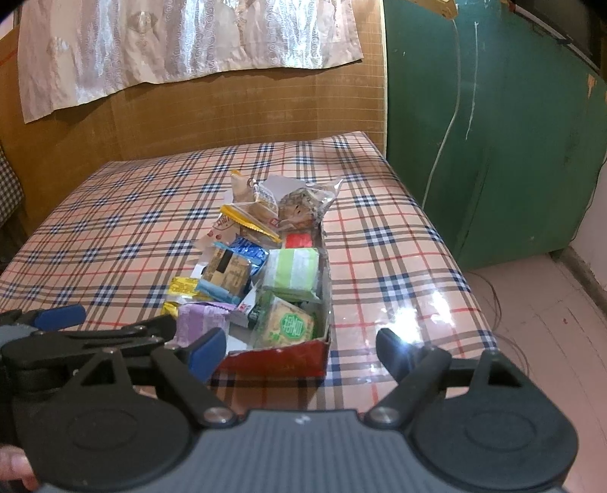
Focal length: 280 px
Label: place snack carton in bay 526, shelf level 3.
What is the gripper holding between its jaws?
Nothing
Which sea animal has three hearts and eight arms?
An octopus has three hearts and eight arms.
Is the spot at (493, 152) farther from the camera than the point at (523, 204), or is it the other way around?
point at (523, 204)
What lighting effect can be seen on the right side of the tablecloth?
Bright, shiny glare
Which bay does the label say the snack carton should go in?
Bay 526
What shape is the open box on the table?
Rectangular
